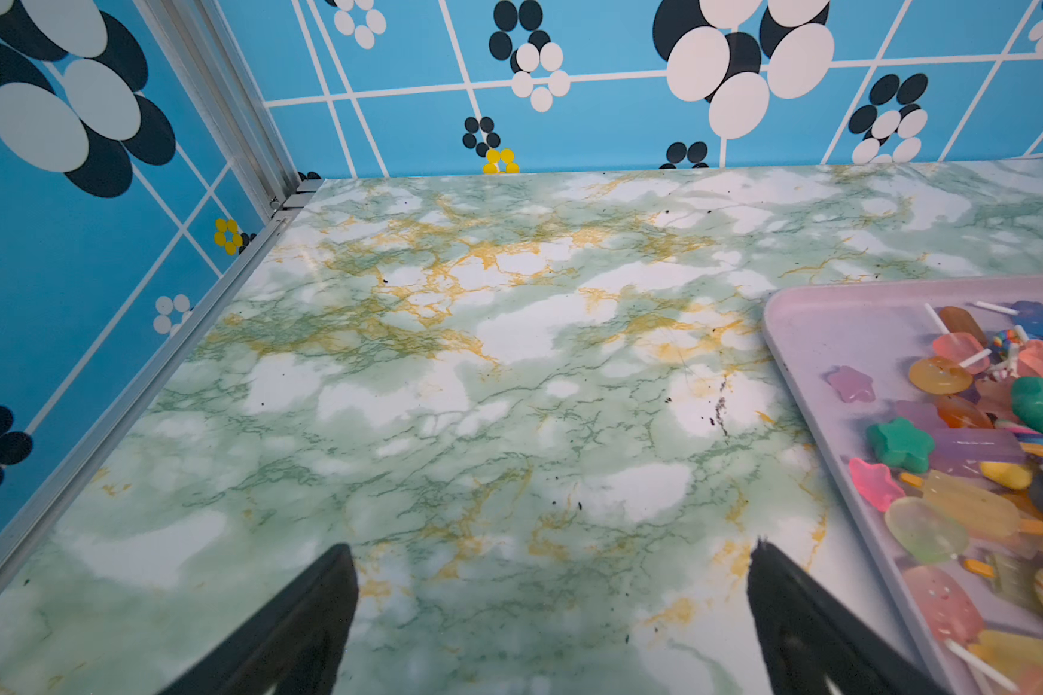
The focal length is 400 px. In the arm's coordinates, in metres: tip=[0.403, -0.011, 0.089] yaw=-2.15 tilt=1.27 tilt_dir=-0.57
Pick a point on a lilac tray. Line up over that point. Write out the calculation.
Lilac tray: at (865, 327)
Spot straight below the gripper: (550, 642)
Offset right in the image ~ 0.193 m
Offset up in the image ~ 0.145 m
Image right, in the arm's axes = (cos(yaw), sin(yaw)) = (cos(-2.15), sin(-2.15)) = (-0.547, -0.837)
Image up, in the arm's axes = (-sin(yaw), cos(yaw)) = (0.837, -0.547)
Move = offset right * image right + offset up * image up = 0.193 * (-0.547, -0.837) + 0.145 * (0.837, -0.547) = (0.016, -0.241) m
Goal = tip + move = (0.403, -0.011) + (0.016, -0.241) = (0.419, -0.252) m
Length of the move = sqrt(0.016**2 + (-0.241)**2) = 0.242 m
Lined up already (within 0.02 m)? 0.242 >= 0.02, so no
